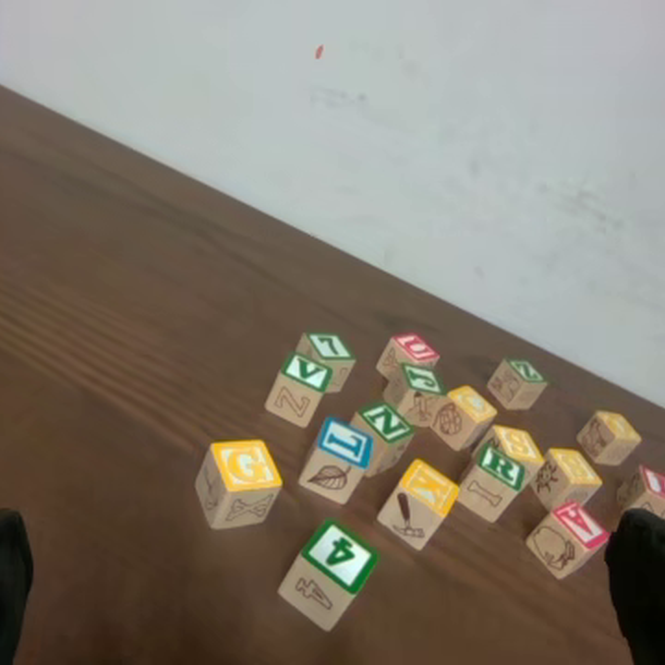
A grasp on the cube seen at (x=337, y=560) requires a jaw opening of about 3.0 cm.
The estimated depth of the cube seen at (x=337, y=560) from the camera is 26.8 cm.
